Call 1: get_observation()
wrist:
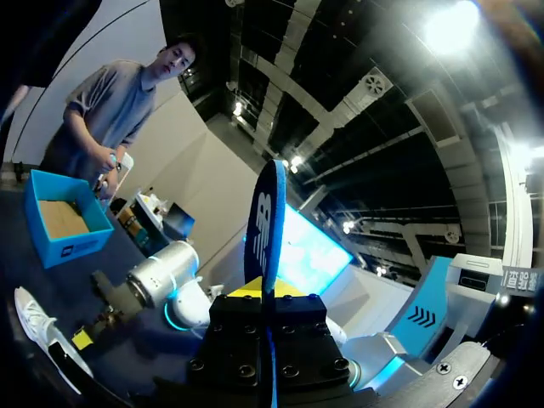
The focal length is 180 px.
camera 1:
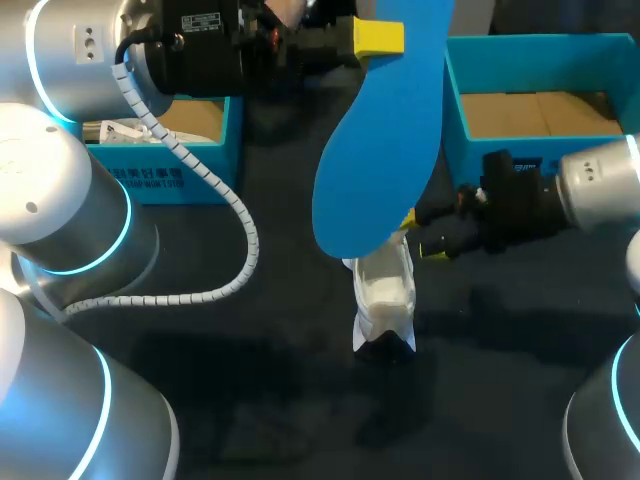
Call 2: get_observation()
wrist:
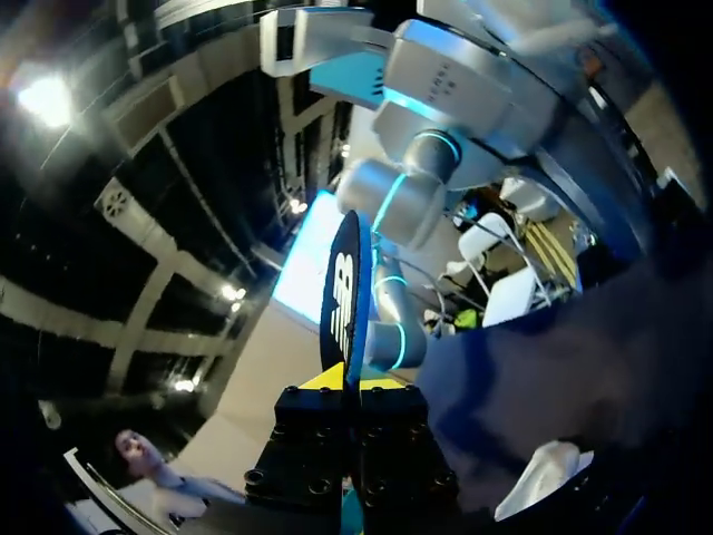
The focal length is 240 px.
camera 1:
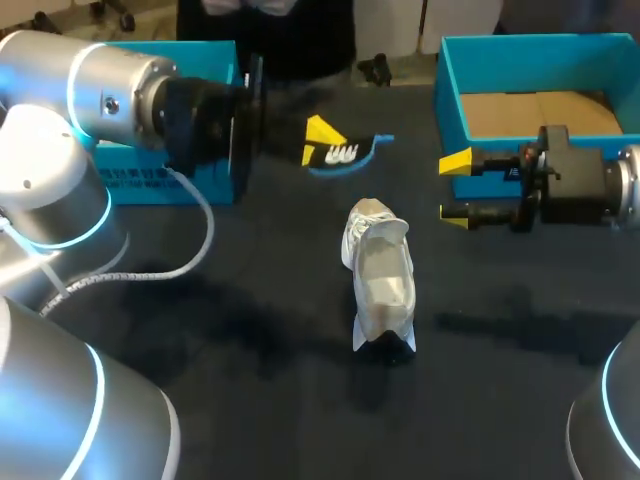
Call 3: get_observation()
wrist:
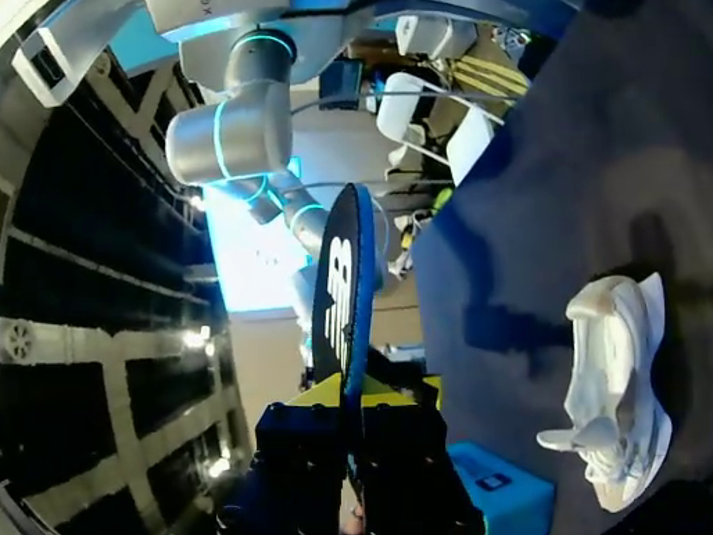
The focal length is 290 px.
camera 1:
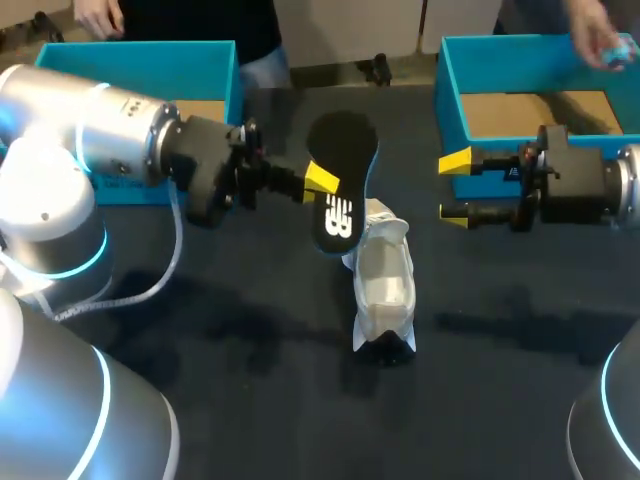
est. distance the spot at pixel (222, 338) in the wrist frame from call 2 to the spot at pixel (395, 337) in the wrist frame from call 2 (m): 5.85
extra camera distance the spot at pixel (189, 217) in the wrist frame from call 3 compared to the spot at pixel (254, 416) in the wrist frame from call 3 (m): 3.02
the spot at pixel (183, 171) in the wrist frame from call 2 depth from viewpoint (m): 2.80
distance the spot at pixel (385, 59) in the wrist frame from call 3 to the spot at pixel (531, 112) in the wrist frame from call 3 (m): 2.51
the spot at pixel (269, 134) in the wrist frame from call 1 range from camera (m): 6.13
